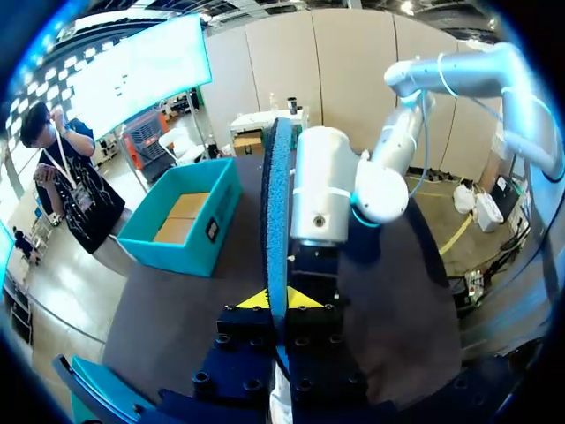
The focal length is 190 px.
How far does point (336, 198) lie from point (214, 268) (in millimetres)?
369

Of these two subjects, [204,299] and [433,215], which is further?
[433,215]

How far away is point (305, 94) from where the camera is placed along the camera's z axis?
1.695 m

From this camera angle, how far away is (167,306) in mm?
390

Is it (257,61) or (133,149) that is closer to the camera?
(257,61)

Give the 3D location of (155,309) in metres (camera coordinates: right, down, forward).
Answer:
(-0.344, 0.256, 0.381)

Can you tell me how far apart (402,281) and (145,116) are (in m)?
3.408

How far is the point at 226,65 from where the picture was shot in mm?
1643

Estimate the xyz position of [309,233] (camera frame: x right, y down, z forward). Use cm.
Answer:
(4.2, 2.5, 27.2)

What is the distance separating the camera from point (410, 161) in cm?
35.2

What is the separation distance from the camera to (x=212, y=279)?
44.4 cm

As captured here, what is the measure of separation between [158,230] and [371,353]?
0.750 m

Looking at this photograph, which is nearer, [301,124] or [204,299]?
[204,299]

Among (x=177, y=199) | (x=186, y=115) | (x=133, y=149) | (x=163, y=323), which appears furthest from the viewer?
(x=186, y=115)

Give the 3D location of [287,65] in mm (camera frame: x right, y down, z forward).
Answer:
(69, -1604, 1512)

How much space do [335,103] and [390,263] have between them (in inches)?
72.62

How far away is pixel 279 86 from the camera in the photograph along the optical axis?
1719 mm

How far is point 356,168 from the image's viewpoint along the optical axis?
0.288m

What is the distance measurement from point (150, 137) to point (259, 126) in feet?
6.287

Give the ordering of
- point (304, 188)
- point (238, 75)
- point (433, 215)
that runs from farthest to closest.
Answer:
point (238, 75)
point (433, 215)
point (304, 188)

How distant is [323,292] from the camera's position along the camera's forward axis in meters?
0.261

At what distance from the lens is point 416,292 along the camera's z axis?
0.336 metres

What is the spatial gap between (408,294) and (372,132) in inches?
75.57
